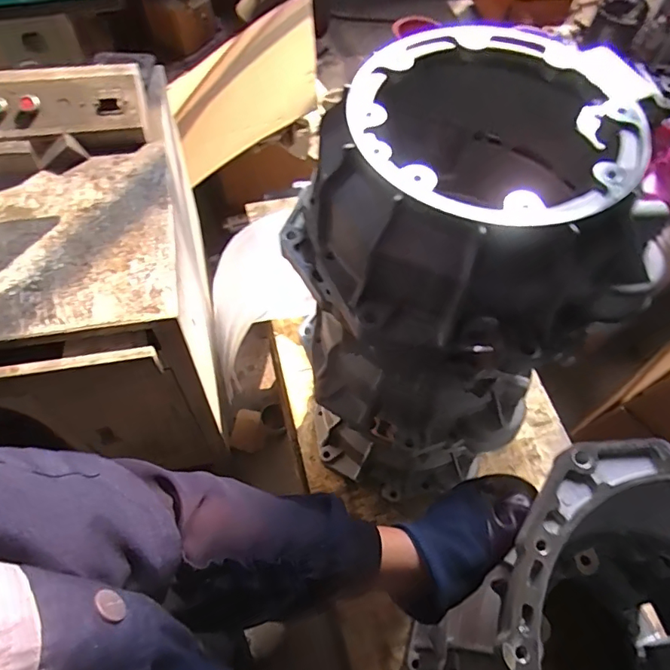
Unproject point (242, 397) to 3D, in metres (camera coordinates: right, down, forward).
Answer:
(-0.272, 0.184, 1.420)

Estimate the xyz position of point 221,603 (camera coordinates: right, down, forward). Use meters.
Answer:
(-0.075, 0.178, 0.316)

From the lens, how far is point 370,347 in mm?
466

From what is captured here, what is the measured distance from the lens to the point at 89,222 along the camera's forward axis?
759 mm

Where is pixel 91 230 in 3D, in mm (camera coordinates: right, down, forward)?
(-377, -161, 752)

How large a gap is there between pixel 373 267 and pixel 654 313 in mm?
1577

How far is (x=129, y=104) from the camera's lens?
815 millimetres

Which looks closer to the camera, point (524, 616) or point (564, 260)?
point (524, 616)

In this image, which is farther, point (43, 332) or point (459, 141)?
point (43, 332)

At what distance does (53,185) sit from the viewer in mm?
789

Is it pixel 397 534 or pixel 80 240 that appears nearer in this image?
pixel 397 534

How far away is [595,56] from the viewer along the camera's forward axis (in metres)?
0.447

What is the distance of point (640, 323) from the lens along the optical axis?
1.611 m

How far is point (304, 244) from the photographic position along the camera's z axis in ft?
1.687

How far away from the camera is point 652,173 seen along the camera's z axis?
1.185 m

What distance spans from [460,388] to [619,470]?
0.225 metres

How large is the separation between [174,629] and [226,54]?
186.4cm

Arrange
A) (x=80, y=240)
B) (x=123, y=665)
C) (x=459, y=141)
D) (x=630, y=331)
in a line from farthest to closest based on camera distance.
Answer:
(x=630, y=331) → (x=80, y=240) → (x=459, y=141) → (x=123, y=665)

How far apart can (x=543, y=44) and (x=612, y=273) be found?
227 mm

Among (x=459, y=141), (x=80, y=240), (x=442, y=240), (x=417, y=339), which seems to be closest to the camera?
(x=442, y=240)

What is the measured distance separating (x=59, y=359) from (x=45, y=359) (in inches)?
0.71

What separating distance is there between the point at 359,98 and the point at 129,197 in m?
0.499

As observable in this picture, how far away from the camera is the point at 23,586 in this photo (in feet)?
0.608
